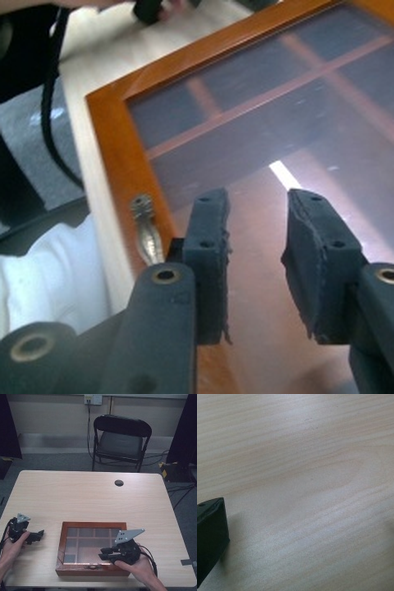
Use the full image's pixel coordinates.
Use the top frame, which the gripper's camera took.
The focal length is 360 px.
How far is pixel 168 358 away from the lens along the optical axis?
0.051 m

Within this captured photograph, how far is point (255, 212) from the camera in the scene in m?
0.203

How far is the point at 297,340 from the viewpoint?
159 mm

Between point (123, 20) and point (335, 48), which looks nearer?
point (335, 48)

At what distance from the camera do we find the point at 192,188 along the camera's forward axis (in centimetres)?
22.3

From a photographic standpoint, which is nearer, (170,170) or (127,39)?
(170,170)

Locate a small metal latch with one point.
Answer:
(148,227)

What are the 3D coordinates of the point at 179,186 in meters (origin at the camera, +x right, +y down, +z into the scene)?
(-0.010, -0.007, 0.227)

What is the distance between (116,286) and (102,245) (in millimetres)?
32

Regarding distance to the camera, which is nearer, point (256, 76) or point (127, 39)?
point (256, 76)

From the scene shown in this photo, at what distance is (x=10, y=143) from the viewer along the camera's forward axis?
1.518m

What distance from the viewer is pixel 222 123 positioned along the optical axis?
248mm

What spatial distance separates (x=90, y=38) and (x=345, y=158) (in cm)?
32.7

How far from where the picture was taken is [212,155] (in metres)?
0.235

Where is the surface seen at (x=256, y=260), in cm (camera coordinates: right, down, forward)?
(3.2, 3.3, 18.7)

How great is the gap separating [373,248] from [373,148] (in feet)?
0.212

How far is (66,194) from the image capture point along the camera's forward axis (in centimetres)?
125.0

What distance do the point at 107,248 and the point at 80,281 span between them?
0.091m
